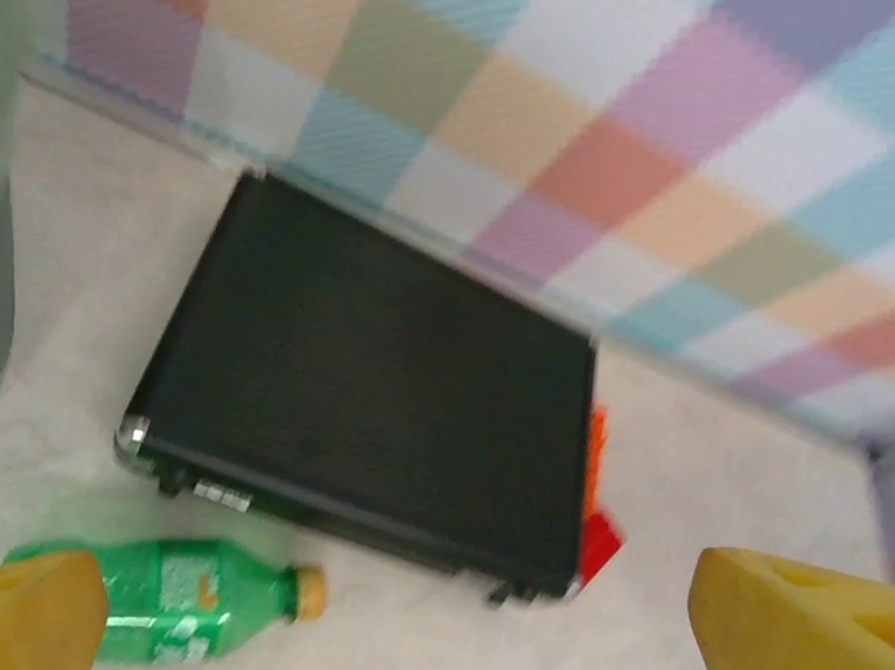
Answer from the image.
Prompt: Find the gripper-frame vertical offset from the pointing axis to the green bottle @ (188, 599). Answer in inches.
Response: The gripper should go 6.4 in down.

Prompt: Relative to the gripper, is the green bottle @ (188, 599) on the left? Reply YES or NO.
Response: YES

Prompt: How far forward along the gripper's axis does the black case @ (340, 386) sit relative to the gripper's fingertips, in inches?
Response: About 10.0 in.

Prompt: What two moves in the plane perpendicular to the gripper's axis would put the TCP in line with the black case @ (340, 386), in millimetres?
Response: It's 31 mm left and 107 mm down.

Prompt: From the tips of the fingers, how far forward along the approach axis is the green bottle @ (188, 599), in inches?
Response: Looks like 5.7 in.

